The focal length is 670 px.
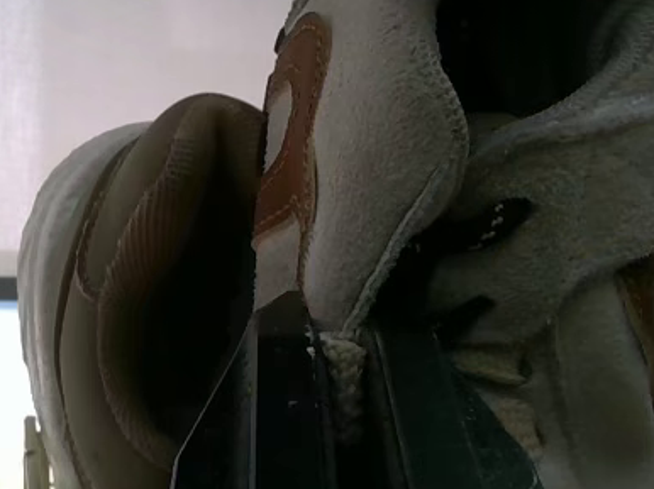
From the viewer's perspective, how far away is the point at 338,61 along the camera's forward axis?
8.8 cm

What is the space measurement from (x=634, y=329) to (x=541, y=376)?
0.013 meters

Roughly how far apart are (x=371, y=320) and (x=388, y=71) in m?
0.030

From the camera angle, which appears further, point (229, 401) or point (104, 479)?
point (104, 479)

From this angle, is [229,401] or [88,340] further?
[88,340]

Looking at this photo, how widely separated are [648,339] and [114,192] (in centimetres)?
9.2

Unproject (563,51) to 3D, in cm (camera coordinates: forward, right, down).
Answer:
(10.3, 3.5, -2.9)

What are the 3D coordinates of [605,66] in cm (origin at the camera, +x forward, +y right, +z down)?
(9.6, 3.8, -2.5)

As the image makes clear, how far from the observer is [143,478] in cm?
11.0

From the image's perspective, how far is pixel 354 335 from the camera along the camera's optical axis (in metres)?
0.082

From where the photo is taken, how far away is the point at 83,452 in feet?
0.367

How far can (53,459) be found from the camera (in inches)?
4.75

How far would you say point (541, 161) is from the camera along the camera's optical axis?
8.8 cm

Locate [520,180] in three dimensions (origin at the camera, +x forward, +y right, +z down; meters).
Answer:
(0.089, 0.025, -0.008)

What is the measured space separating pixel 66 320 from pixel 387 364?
0.232 ft

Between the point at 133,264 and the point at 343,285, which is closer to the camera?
the point at 343,285

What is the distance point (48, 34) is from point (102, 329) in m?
0.753

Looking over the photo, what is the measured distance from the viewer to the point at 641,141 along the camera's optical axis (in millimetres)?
92

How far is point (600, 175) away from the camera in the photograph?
0.092 meters

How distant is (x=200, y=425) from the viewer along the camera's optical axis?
6.9 cm

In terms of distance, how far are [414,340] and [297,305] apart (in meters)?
0.015
